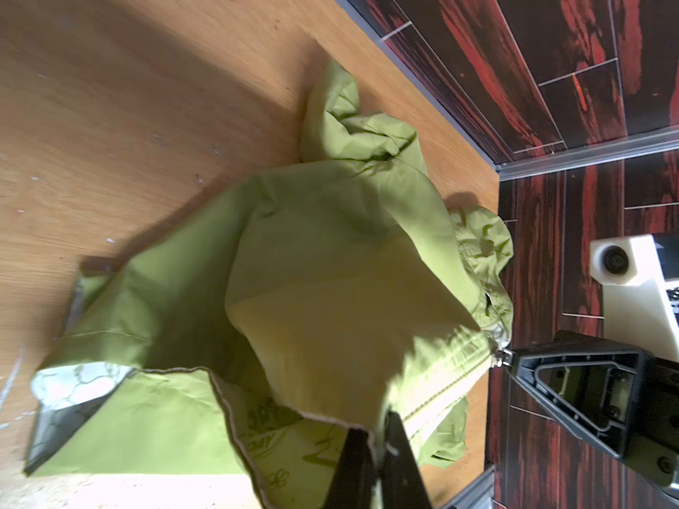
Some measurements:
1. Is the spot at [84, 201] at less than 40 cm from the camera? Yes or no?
Yes.
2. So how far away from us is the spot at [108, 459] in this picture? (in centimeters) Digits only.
23
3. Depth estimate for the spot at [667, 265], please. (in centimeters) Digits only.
17
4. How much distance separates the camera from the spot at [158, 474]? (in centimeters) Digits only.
25
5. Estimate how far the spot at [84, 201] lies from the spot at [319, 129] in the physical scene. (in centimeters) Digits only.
20
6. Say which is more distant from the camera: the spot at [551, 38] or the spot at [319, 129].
spot at [551, 38]
